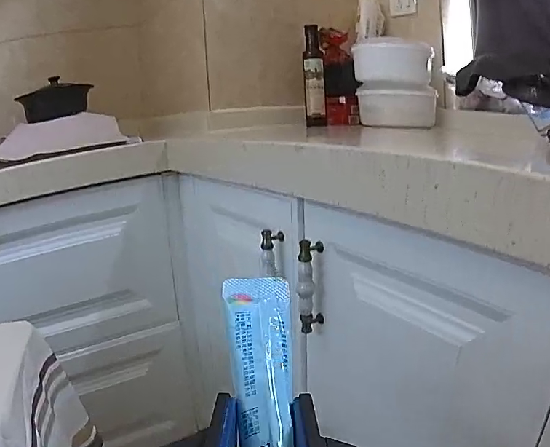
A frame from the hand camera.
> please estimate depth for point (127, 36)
126 centimeters.
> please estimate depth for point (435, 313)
39 centimeters.
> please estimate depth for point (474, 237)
31 centimeters.
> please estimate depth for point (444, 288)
37 centimeters.
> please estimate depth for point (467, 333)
36 centimeters.
